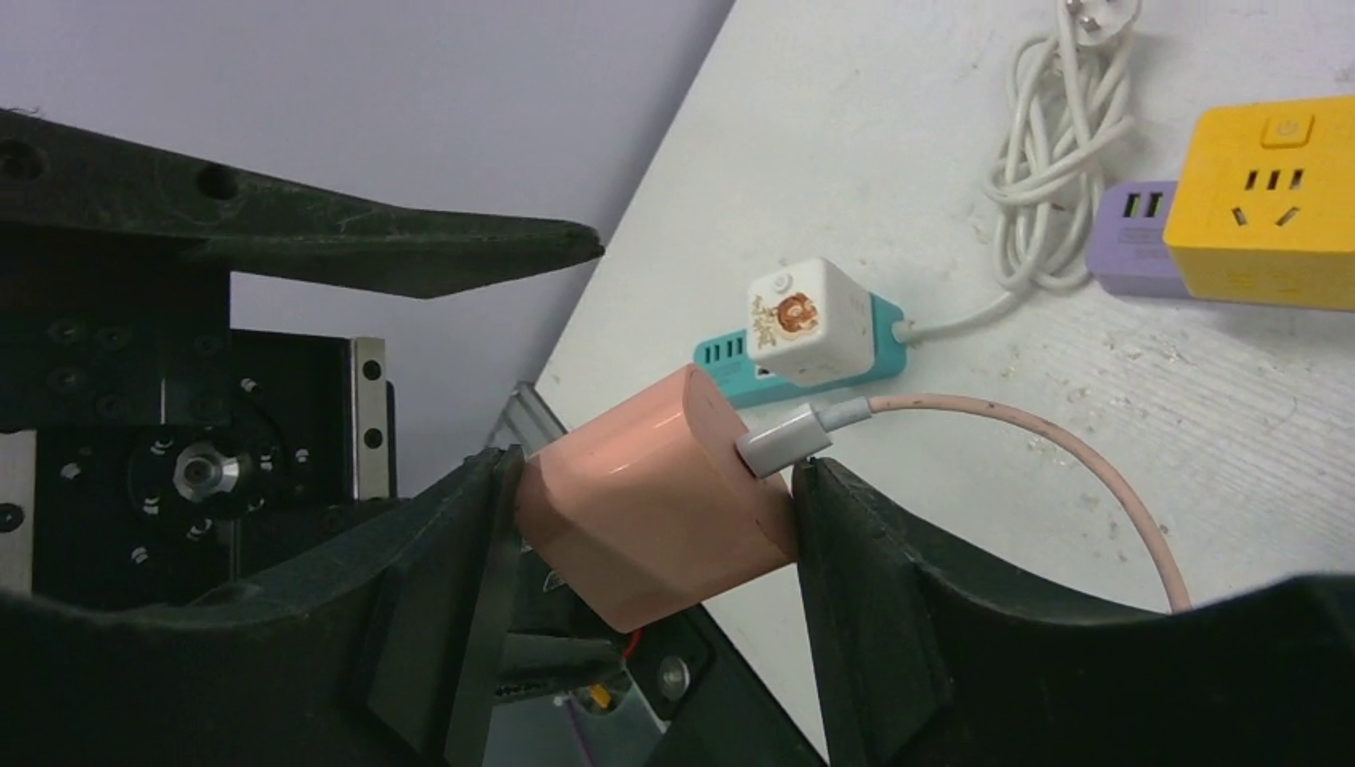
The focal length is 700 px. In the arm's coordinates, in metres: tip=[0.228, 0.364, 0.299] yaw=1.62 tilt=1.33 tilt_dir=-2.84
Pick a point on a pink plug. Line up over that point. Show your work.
Pink plug: pixel (651, 518)
Going straight down, the gripper lands at: (658, 467)
Gap right in the image ≈ 0.012 m
Gap up in the image ≈ -0.014 m
Image right, in the arm's axes = (cos(yaw), sin(yaw)) = (cos(1.62), sin(1.62)) = (-0.049, 0.999)
Image up, in the arm's axes = (-sin(yaw), cos(yaw)) = (-0.999, -0.049)
Move = gap right × image right + gap up × image up = 0.012 × (-0.049, 0.999) + (-0.014) × (-0.999, -0.049) = (0.013, 0.013) m
Goal = tip + move = (0.228, 0.364) + (0.013, 0.013) = (0.241, 0.377) m
Length of the move = √(0.013² + 0.013²) = 0.018 m
Lined up already (within 0.02 m)? 0.018 < 0.02, so yes
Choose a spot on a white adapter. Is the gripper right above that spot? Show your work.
White adapter: pixel (810, 339)
Going straight down, the gripper lands at: (658, 467)
Gap right in the image ≈ -0.090 m, ignoring height (the point only appears right of the landing spot because of the viewpoint)
Gap up in the image ≈ 0.121 m
Image right, in the arm's axes = (cos(yaw), sin(yaw)) = (cos(1.62), sin(1.62)) = (-0.049, 0.999)
Image up, in the arm's axes = (-sin(yaw), cos(yaw)) = (-0.999, -0.049)
Move = gap right × image right + gap up × image up = -0.090 × (-0.049, 0.999) + 0.121 × (-0.999, -0.049) = (-0.116, -0.096) m
Goal = tip + move = (0.228, 0.364) + (-0.116, -0.096) = (0.112, 0.268) m
Length of the move = √((-0.116)² + (-0.096)²) = 0.151 m
Lined up (within 0.02 m)? 0.151 ≥ 0.02, so no
